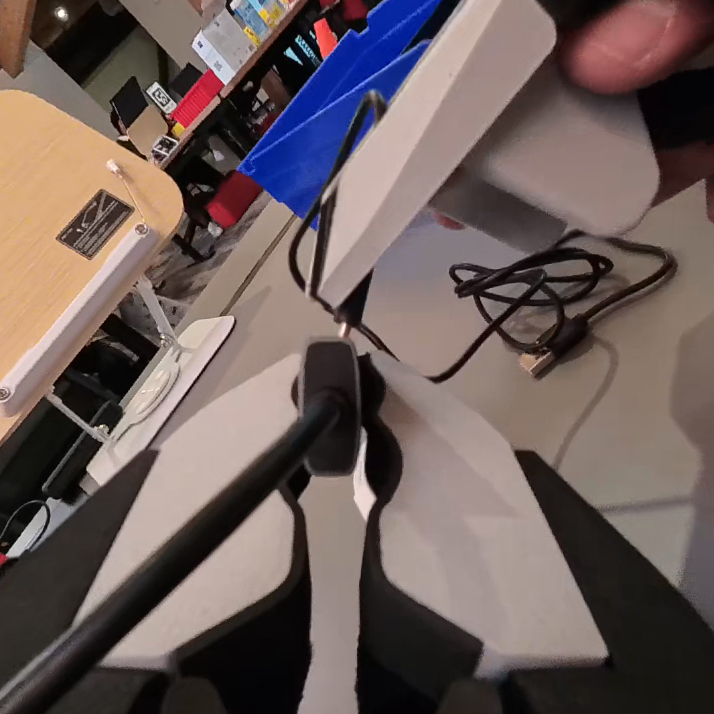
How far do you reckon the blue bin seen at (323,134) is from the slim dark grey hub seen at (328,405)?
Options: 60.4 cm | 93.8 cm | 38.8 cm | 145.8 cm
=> 38.8 cm
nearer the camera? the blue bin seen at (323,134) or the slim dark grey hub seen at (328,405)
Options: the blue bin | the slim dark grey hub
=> the slim dark grey hub
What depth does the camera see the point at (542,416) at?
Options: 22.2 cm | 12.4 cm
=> 22.2 cm
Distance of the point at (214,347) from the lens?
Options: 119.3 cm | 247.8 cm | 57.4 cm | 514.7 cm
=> 57.4 cm
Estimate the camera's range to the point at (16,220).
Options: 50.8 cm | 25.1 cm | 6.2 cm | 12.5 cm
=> 50.8 cm
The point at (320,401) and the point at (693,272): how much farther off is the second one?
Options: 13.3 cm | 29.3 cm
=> 13.3 cm
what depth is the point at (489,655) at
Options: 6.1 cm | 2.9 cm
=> 6.1 cm
